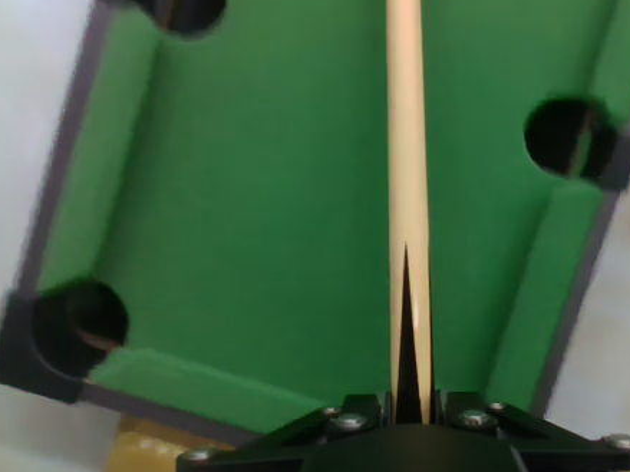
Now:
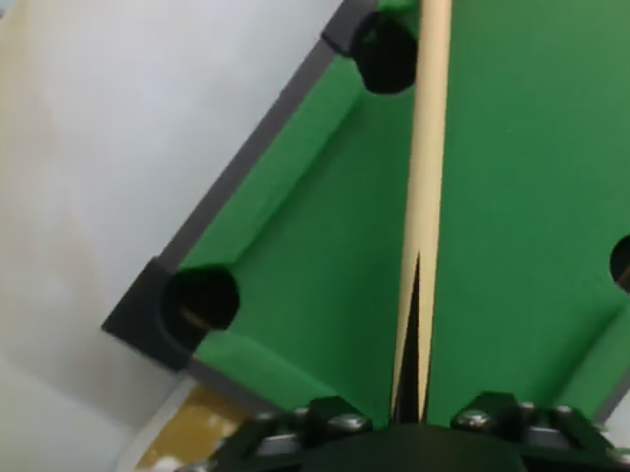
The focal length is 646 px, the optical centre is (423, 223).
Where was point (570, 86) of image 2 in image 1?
out of view
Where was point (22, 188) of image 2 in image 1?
out of view
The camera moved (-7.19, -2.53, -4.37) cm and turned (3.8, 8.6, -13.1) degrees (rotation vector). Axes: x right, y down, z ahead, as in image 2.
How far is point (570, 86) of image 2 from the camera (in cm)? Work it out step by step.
In image 1: out of view, so can't triangulate
Depth ≈ 33.0 cm
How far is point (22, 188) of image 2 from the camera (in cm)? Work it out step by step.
In image 1: out of view, so can't triangulate
Depth ≈ 33.4 cm
